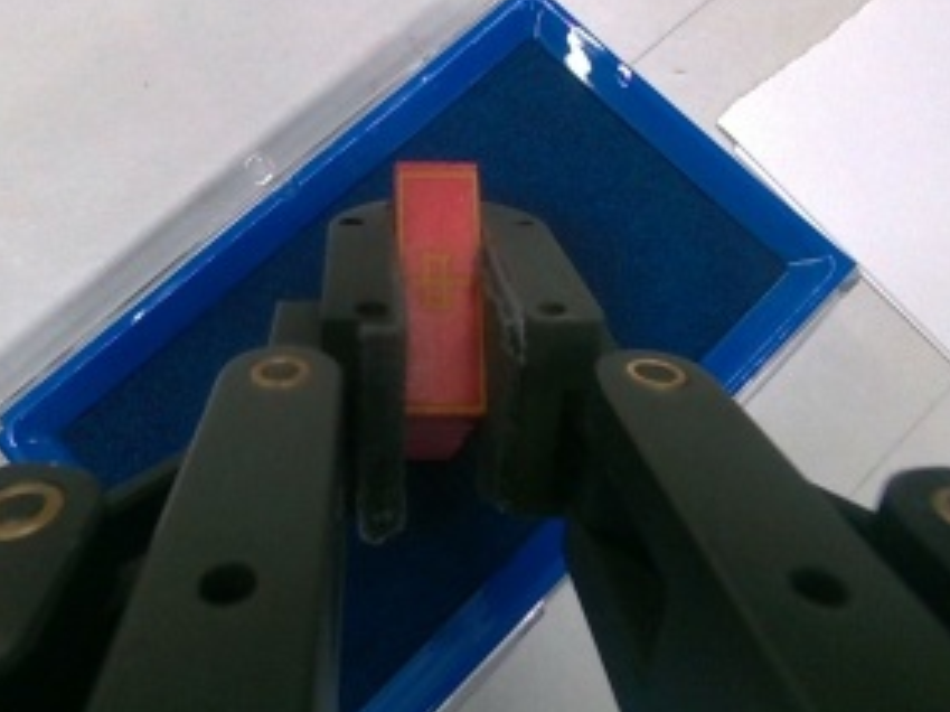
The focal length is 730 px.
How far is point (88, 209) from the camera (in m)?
0.148
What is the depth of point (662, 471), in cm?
6.5
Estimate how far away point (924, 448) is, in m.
0.138
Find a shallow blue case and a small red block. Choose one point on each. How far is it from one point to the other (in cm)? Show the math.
Shallow blue case: at (656, 209), depth ≈ 13.5 cm
Small red block: at (441, 310), depth ≈ 10.4 cm
Offset in the image plane ≈ 4.7 cm
Depth offset = 13.5 − 10.4 = 3.1 cm
Straight-line distance = √(offset in the image plane² + depth offset²) = √(4.7² + 3.1²) = 5.6 cm
